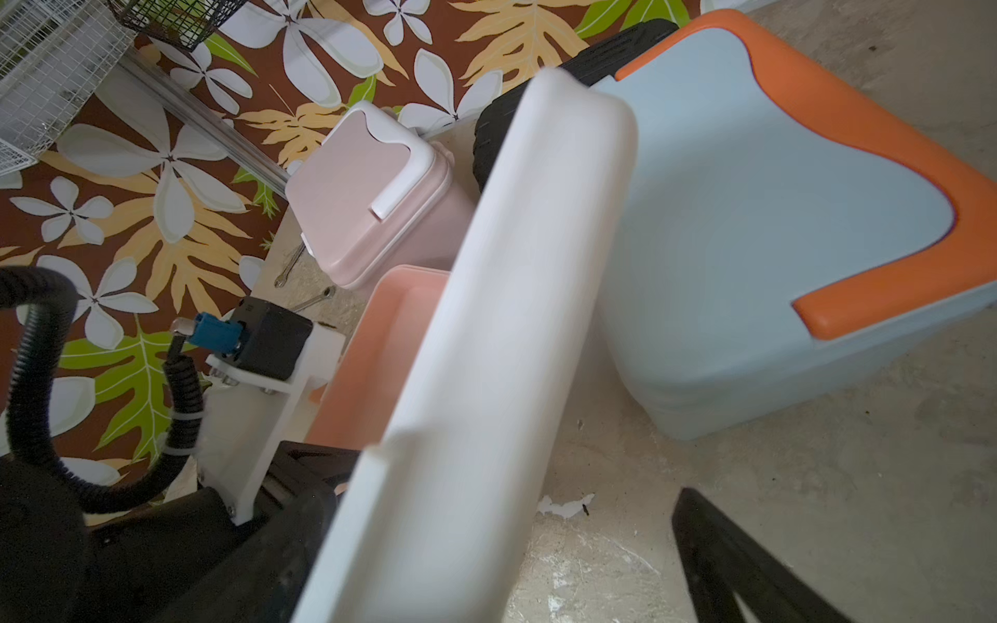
1. What is the distance that the fingertips are from the lid located at (372, 161)?
~13.7 inches
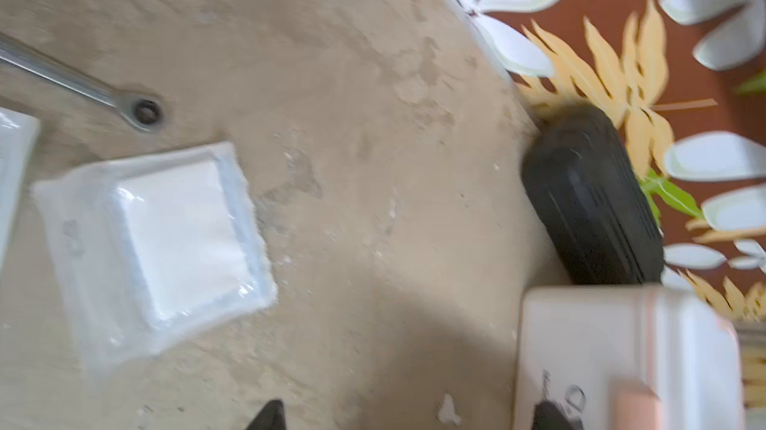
2. What is the distance that the fingertips are from the white gauze packet located at (155, 241)?
~7.6 inches
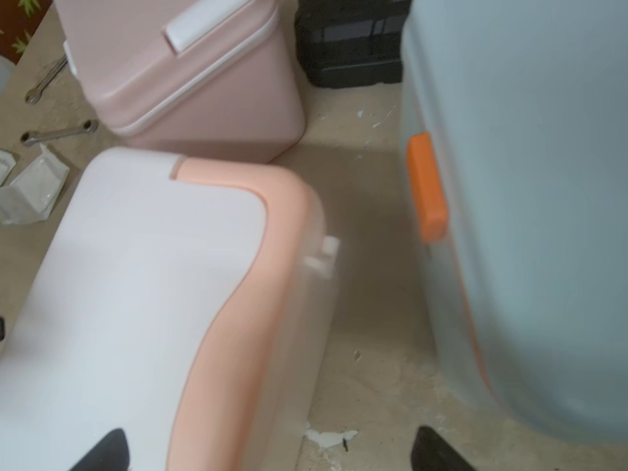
3. What is the distance that the fingertips are from the orange handle?
~4.7 inches
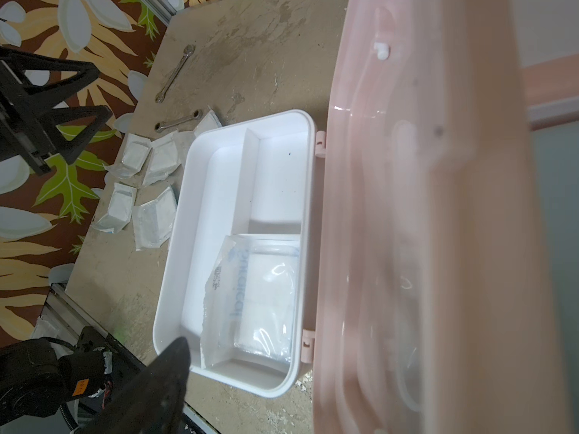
4. What is the distance that the fingertips are from the pink lid?
~1.9 inches
